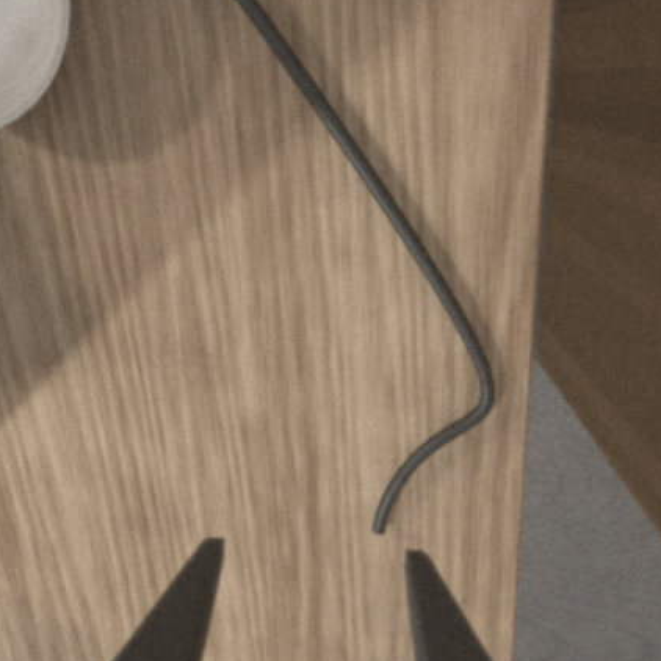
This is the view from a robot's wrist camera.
Determine the axial distance between the fingertips and pixel <33, 335>. Roughly is fine.
20 cm
Approach-axis distance from fingertips to pixel <43, 187>, please. Roughly is fine.
20 cm
Which direction, left or right, aligns the end effector with pixel <33, 335>?
left
left/right distance from the fingertips to pixel <235, 68>
Roughly is fine.
left by 4 cm
Please report the left/right offset of pixel <43, 187> from the gripper. Roughly is fine.
left by 13 cm
How far past the fingertips, in the pointing direction, is pixel <235, 68>? Roughly is fine.
20 cm
What is the vertical displacement of pixel <43, 187> from the gripper axis in the tool frame? Roughly is fine.
up by 2 cm
